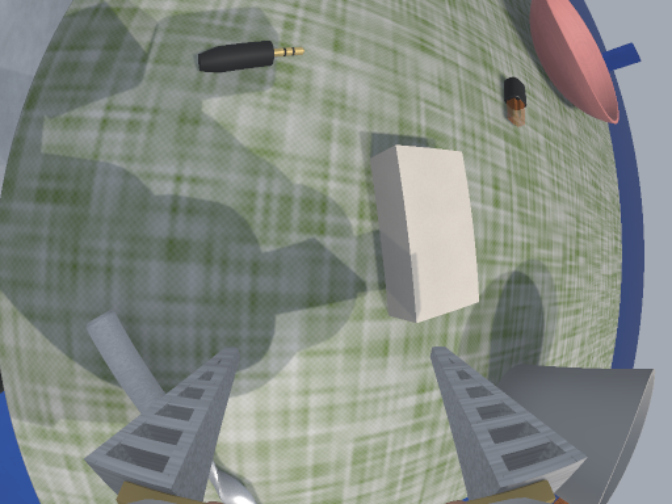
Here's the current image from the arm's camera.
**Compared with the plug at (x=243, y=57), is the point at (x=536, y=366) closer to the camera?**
No.

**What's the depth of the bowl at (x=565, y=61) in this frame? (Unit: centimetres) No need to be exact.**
16 centimetres.

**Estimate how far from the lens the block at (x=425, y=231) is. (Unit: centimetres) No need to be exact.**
11 centimetres.

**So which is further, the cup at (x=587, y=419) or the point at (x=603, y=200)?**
The point at (x=603, y=200).

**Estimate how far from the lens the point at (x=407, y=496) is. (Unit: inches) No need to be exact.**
5 inches.

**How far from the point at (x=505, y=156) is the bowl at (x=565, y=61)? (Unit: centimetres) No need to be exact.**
11 centimetres.

